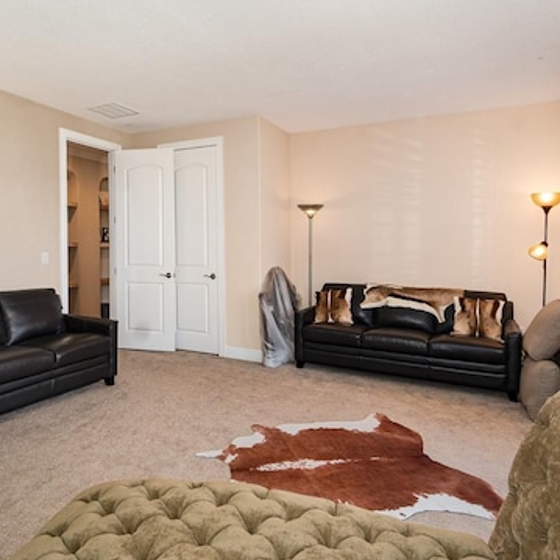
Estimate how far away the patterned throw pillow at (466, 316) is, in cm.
434.0
